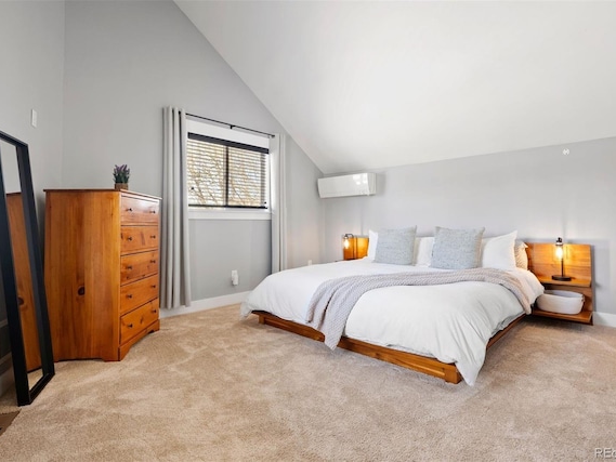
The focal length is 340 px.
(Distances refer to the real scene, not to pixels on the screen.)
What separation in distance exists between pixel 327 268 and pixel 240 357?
126cm

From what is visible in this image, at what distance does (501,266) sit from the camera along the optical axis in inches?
128

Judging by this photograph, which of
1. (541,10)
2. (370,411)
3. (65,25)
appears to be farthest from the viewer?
(65,25)

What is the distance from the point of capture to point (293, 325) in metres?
3.00

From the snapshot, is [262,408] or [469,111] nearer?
[262,408]

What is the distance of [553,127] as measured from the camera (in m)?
3.22

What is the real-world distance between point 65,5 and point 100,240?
2.25m

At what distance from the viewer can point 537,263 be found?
3439 millimetres

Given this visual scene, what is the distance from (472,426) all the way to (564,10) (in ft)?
9.30

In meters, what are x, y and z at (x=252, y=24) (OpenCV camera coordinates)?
(-0.59, -2.22, 3.63)

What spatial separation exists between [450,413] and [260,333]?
1.78m

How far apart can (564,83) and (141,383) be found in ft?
13.1

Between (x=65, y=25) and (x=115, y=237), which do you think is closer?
(x=115, y=237)

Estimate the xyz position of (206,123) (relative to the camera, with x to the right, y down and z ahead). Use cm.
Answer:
(-119, -126, 401)

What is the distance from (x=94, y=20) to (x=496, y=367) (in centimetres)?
448

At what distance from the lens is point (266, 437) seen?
156cm

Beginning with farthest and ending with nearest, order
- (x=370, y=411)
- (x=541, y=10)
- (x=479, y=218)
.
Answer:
(x=479, y=218) → (x=541, y=10) → (x=370, y=411)

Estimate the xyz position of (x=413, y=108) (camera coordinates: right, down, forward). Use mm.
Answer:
(1156, -1341, 3655)

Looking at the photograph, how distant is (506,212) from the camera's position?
3679 mm

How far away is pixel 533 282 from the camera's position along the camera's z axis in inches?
120

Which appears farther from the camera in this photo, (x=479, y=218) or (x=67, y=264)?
(x=479, y=218)

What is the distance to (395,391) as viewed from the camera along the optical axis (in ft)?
6.43

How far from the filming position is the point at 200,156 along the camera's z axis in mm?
4043
